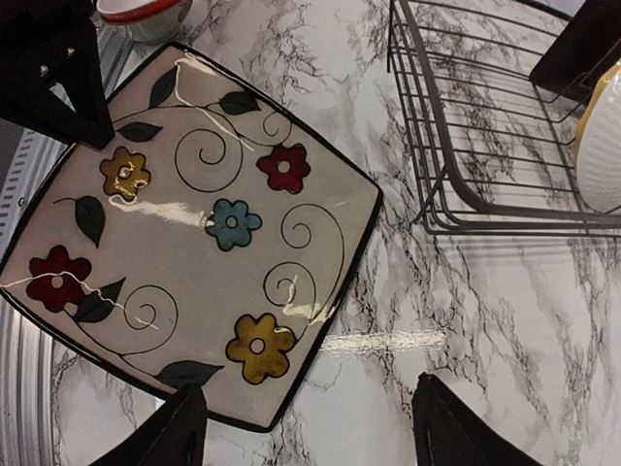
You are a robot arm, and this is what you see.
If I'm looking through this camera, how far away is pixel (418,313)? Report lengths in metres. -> 0.240 metres
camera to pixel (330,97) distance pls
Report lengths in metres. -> 0.309 metres
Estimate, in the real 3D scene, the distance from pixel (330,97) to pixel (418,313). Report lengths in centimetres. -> 21.4 centimetres
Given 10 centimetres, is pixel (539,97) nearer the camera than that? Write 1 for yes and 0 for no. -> 0
